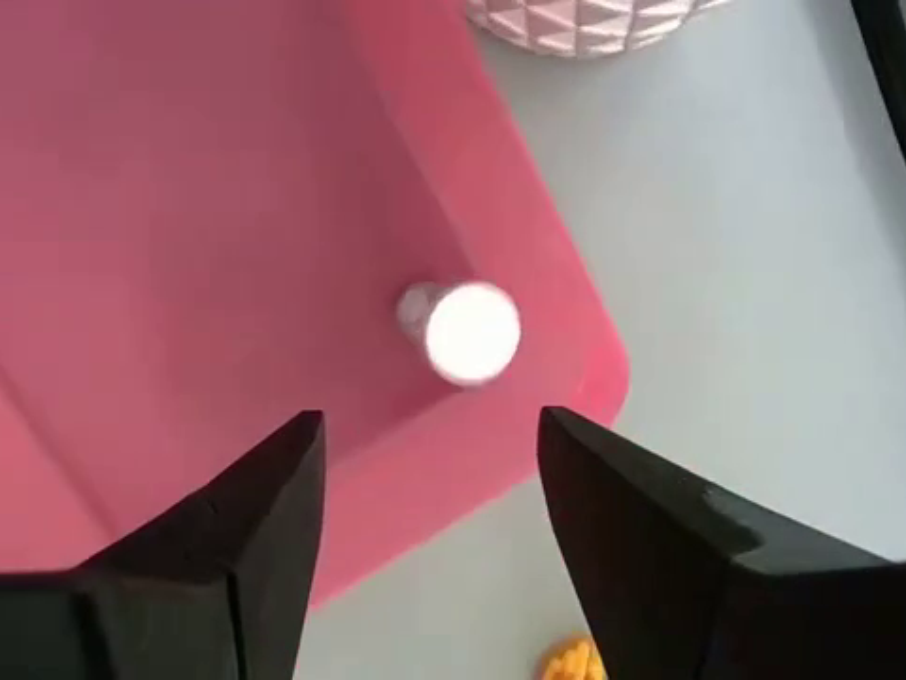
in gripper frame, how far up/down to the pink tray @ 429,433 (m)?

Down: 0.061 metres.

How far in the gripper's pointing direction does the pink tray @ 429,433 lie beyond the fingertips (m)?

Approximately 0.109 metres.

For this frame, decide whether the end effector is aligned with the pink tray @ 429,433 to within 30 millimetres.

no

